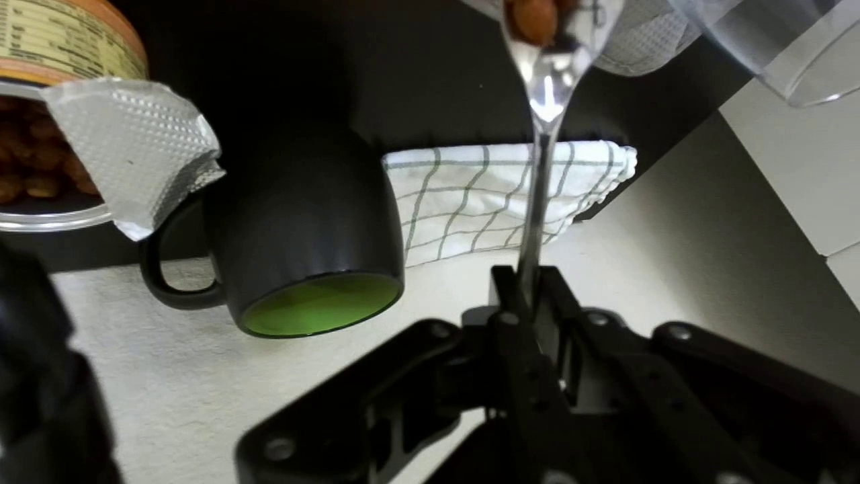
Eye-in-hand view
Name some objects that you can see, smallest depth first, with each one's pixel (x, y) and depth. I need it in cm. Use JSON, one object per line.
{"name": "open nut can", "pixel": [44, 44], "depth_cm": 15.9}
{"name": "clear glass", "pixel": [807, 52], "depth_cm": 16.9}
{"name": "brown nut", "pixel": [7, 103], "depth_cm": 18.6}
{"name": "brown nut", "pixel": [12, 138], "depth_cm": 19.1}
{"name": "brown nut", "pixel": [44, 128], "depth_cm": 19.3}
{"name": "brown nut", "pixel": [7, 162], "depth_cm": 20.1}
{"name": "brown nut", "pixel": [11, 185], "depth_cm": 20.1}
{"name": "brown nut", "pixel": [46, 156], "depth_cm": 20.2}
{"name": "brown nut", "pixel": [45, 186], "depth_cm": 20.8}
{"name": "brown nut", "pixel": [72, 167], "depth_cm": 20.8}
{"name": "black mug", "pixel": [304, 234], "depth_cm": 22.6}
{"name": "white checkered cloth", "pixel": [452, 202], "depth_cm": 39.5}

